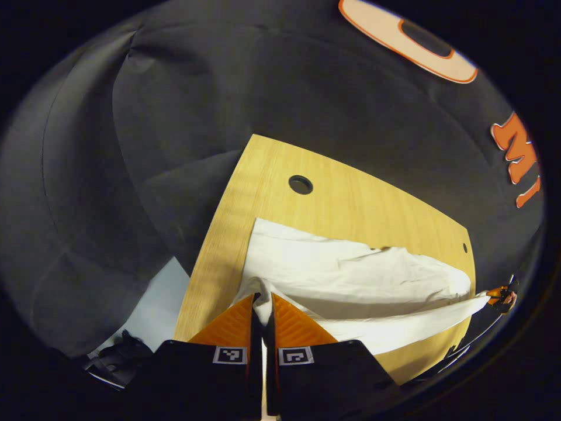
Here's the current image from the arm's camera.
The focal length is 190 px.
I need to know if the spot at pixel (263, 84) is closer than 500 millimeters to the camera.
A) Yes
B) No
A) Yes
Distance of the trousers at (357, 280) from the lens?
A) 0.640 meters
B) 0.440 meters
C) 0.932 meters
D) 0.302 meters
D) 0.302 meters
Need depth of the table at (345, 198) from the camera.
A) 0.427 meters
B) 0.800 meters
A) 0.427 meters
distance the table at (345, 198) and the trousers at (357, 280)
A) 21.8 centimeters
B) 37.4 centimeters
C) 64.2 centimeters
A) 21.8 centimeters
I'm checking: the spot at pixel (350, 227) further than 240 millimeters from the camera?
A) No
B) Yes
B) Yes
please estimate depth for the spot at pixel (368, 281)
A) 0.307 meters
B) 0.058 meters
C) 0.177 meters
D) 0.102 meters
A) 0.307 meters
